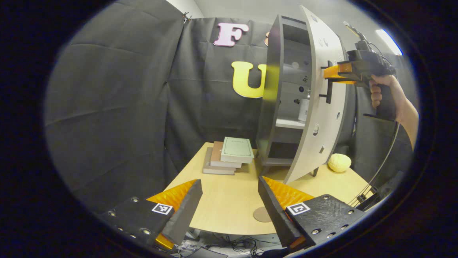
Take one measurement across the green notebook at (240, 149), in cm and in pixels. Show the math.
True span: about 17.2 cm
Edge pixels: (222, 148), (252, 151)
Apparent span = sqrt((252 - 222)^2 + (151 - 148)^2) = 30 px
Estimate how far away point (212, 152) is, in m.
0.697
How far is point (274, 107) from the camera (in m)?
0.506
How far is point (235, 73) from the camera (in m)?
0.913
